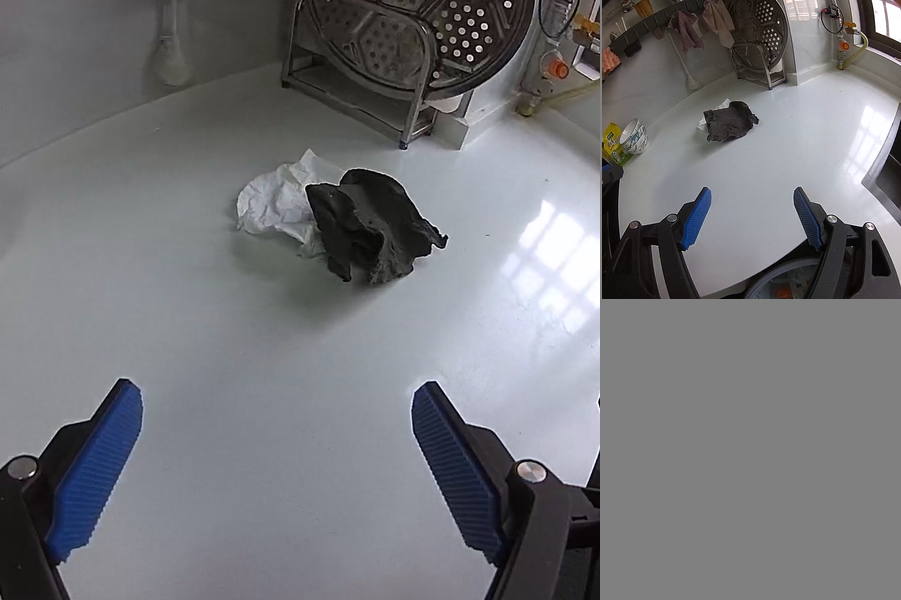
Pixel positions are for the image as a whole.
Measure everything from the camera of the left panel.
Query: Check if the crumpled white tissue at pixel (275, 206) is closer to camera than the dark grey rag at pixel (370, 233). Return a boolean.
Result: false
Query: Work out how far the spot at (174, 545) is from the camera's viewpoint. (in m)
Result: Maybe 0.208m.
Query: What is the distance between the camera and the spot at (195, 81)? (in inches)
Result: Around 17.8in.
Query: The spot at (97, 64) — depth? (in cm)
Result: Somewhere near 34.5cm.
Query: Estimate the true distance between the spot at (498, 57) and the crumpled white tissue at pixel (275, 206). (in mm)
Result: Straight line: 300mm.
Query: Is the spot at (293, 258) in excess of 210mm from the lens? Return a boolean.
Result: true
